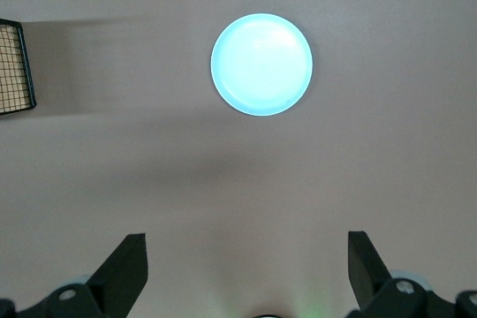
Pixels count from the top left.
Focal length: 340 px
<question>Check whether the width of the pale blue plate at (x=261, y=64) is under 15 centimeters. Write 1 for yes and 0 for no.</question>
<answer>0</answer>
<question>What's the z-distance of the pale blue plate at (x=261, y=64) from the camera in centimeters? Answer in a sentence.</question>
<answer>In this image, the depth of the pale blue plate at (x=261, y=64) is roughly 63.1 centimeters.</answer>
